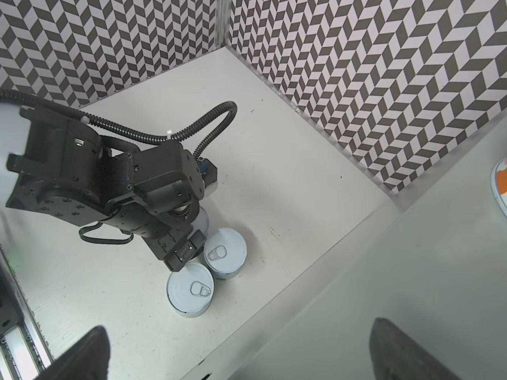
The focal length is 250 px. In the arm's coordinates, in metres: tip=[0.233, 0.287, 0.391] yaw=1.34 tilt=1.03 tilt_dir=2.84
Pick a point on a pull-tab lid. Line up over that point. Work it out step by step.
Pull-tab lid: at (191, 284)
Going straight down, the gripper lands at: (202, 361)
Gap right in the image ≈ -0.021 m
Gap up in the image ≈ 0.098 m
Image right, in the arm's axes = (cos(yaw), sin(yaw)) = (cos(1.34), sin(1.34)) = (0.229, 0.973)
Image up, in the arm's axes = (-sin(yaw), cos(yaw)) = (-0.973, 0.229)
Move = gap right × image right + gap up × image up = -0.021 × (0.229, 0.973) + 0.098 × (-0.973, 0.229) = (-0.100, 0.002) m
New position = tip + move = (0.233, 0.287) + (-0.100, 0.002) = (0.133, 0.289) m
Distance to move = √((-0.100)² + 0.002²) = 0.100 m
Lined up already (within 0.02 m)? 0.100 ≥ 0.02, so no
